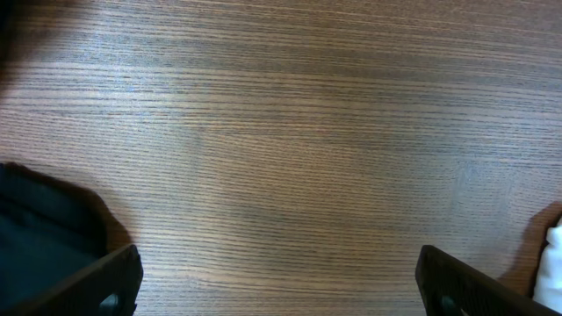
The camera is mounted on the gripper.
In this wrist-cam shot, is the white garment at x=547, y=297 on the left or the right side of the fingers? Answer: Right.
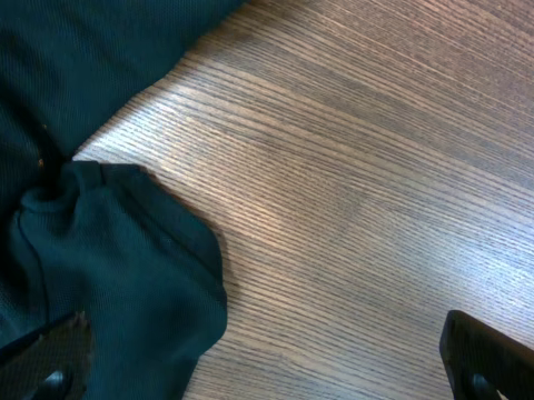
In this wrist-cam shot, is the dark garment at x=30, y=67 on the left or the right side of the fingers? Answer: Left.
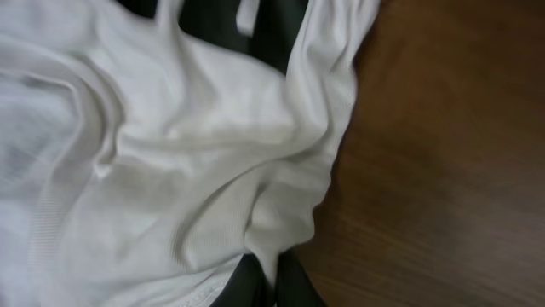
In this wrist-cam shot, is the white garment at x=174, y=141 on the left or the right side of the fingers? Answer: Left.
